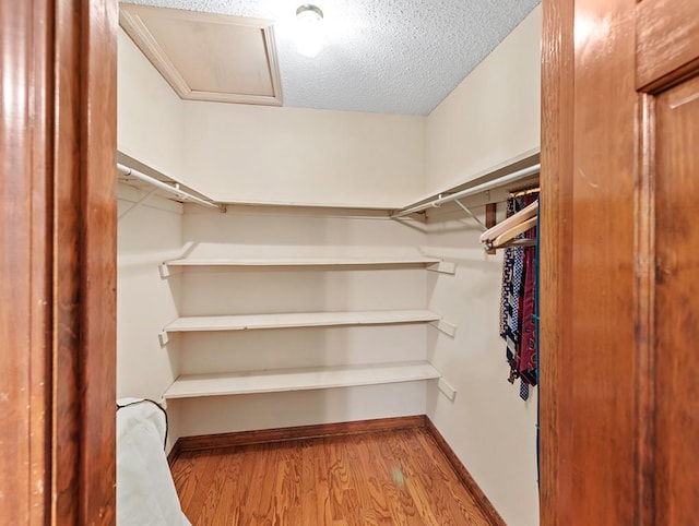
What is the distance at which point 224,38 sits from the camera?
152 cm

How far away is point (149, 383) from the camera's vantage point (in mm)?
1652

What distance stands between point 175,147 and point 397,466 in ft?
8.18

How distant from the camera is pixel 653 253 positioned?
1.14ft

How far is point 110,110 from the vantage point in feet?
1.41

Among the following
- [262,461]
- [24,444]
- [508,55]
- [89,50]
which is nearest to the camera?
[24,444]

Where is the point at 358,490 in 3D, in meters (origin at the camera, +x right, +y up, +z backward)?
(0.05, -1.31, -1.78)

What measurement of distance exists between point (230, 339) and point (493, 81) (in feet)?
7.40

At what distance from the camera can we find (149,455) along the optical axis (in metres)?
1.07

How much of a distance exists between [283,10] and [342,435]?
2571 mm

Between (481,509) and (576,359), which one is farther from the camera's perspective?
(481,509)

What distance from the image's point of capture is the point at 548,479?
50cm

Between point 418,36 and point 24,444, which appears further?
point 418,36

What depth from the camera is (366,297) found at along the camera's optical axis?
2377mm

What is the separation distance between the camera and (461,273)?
1.92 metres

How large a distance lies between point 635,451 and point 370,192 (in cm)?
216

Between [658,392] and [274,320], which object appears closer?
[658,392]

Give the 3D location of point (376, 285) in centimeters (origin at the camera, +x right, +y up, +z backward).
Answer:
(21, -17, -239)

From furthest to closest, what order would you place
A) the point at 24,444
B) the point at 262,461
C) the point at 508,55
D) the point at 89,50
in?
the point at 262,461, the point at 508,55, the point at 89,50, the point at 24,444

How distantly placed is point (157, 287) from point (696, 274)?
80.5 inches

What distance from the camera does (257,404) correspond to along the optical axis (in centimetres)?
223

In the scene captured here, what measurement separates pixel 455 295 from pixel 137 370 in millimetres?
1823

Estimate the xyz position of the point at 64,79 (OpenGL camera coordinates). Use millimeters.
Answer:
(-326, 211, -353)
